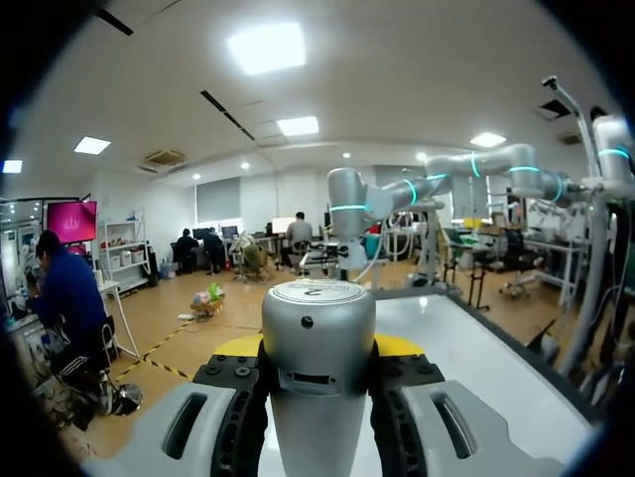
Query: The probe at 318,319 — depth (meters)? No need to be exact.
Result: ~0.07 meters.
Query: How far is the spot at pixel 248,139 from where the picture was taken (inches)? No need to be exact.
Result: ~129 inches.
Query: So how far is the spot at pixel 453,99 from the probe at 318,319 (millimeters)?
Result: ~3207 millimeters.
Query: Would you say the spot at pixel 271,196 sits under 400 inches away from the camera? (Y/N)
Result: Y.
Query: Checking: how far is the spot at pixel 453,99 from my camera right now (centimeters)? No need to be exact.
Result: ~188 centimeters.
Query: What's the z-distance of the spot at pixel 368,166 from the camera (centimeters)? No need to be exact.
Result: ~484 centimeters.
